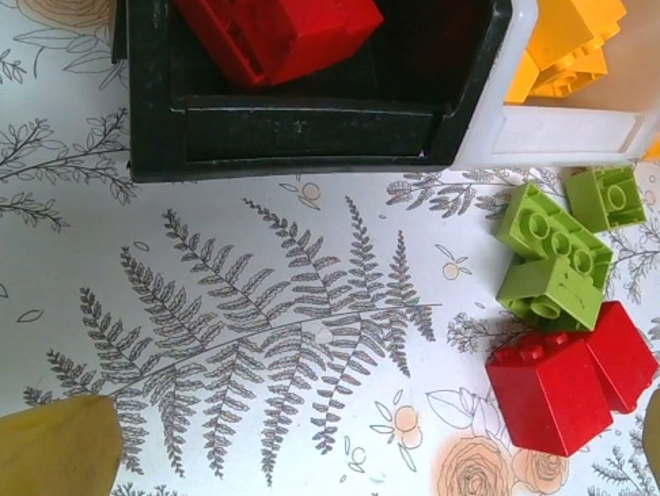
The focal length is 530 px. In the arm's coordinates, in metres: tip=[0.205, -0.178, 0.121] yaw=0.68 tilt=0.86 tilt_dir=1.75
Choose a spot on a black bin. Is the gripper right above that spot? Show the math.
Black bin: pixel (285, 133)
Spot straight below the gripper: (231, 395)
Error right in the picture ≈ 0.003 m
Error up in the picture ≈ 0.084 m
Picture right, in the arm's axes = (cos(yaw), sin(yaw)) = (cos(0.68), sin(0.68)) = (0.778, 0.629)
Picture up, in the arm's axes = (-sin(yaw), cos(yaw)) = (-0.629, 0.778)
Move = error right × picture right + error up × picture up = 0.003 × (0.778, 0.629) + 0.084 × (-0.629, 0.778) = (-0.051, 0.067) m
New position = tip + move = (0.205, -0.178) + (-0.051, 0.067) = (0.154, -0.111) m
Distance to move = √((-0.051)² + 0.067²) = 0.084 m
Lined up (within 0.02 m)? 0.084 ≥ 0.02, so no
